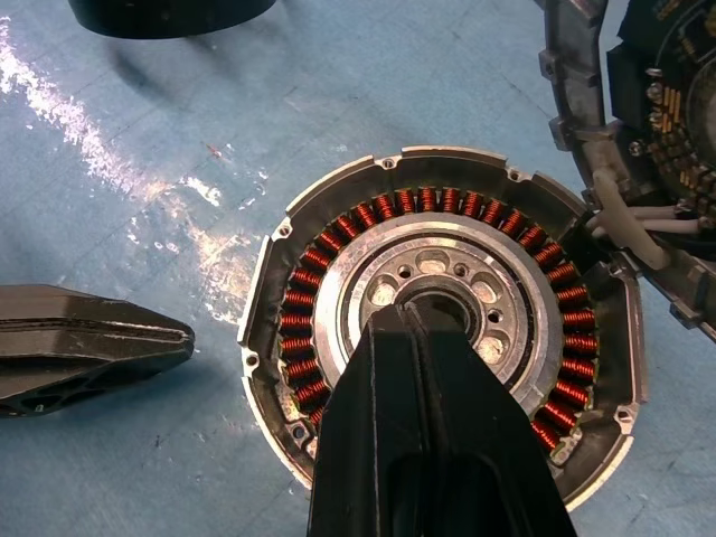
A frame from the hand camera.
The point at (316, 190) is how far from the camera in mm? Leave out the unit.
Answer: 124
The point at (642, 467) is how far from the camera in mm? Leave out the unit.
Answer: 125
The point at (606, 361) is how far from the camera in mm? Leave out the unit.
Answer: 106
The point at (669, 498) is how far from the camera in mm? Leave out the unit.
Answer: 122
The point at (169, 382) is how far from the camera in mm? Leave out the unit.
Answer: 144
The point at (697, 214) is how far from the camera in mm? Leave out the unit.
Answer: 83
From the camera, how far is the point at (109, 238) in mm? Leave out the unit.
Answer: 166
